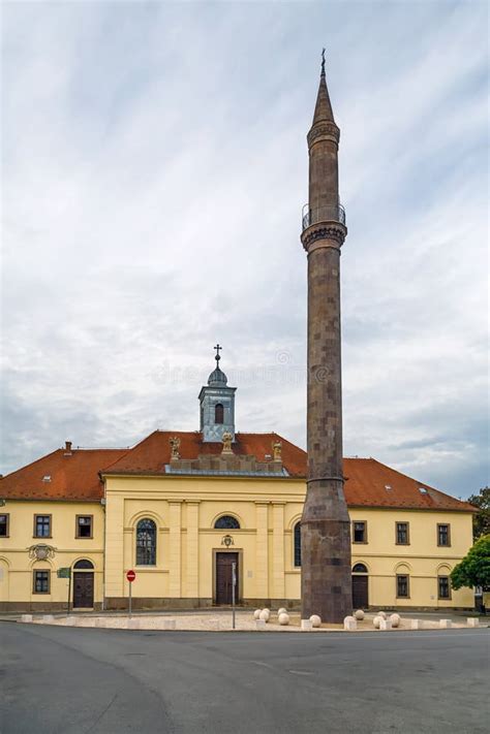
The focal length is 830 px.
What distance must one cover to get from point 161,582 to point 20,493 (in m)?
9.40

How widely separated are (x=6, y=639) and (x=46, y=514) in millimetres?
21895

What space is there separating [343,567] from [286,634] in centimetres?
508

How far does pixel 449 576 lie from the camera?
49.1 m

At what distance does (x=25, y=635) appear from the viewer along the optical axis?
2664cm

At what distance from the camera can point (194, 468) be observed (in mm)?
46375

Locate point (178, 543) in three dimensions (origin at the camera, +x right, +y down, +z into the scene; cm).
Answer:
(-362, 959, 4519)

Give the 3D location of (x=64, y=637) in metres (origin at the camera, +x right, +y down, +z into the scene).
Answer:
(-5.52, 8.29, 25.50)

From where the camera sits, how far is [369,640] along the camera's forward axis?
25438 millimetres

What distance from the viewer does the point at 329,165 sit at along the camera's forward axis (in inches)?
1438

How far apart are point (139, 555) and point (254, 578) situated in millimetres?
6436

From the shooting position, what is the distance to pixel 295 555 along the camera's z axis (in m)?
46.3

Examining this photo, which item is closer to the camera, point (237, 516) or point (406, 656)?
point (406, 656)

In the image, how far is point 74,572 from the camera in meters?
45.6

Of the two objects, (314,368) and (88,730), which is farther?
(314,368)

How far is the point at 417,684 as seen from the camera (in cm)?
1499

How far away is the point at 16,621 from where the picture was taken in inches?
1416

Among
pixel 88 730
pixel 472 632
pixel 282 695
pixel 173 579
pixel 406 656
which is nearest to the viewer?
pixel 88 730

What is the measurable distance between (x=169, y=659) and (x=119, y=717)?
7599mm

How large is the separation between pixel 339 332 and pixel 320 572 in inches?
387

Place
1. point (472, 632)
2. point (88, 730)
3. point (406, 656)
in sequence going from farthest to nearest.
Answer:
1. point (472, 632)
2. point (406, 656)
3. point (88, 730)

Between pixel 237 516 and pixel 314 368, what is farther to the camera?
pixel 237 516

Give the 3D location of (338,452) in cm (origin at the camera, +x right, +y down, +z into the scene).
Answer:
(380, 348, 3381)
